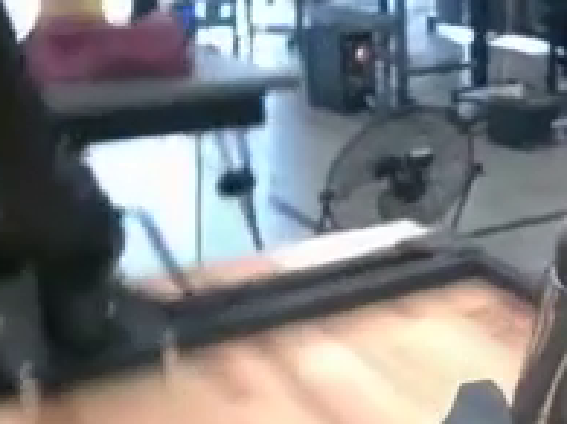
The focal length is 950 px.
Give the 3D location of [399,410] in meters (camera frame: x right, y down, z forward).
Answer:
(0.084, 0.141, 0.659)

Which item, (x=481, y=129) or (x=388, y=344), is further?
(x=481, y=129)

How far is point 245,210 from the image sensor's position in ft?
4.928

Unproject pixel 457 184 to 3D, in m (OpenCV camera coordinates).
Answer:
(0.580, -0.090, 3.070)

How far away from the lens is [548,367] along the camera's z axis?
0.099m

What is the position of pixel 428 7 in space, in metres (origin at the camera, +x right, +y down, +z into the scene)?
(0.778, -1.072, 4.974)

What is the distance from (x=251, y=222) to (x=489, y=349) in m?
0.767

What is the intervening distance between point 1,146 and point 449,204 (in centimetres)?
251.3

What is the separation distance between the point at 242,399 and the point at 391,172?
2469 millimetres

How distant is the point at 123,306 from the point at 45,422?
0.145 m

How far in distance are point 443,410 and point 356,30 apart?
418.7 centimetres

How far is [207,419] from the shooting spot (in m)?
0.673

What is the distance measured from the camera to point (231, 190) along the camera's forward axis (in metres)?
1.522

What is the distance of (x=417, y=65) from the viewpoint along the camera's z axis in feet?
16.423

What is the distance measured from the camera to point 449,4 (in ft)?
16.136

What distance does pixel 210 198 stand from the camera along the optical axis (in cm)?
153.0

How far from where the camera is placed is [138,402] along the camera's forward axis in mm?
704

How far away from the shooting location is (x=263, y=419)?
2.186 feet

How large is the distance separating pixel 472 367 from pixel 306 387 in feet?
0.420
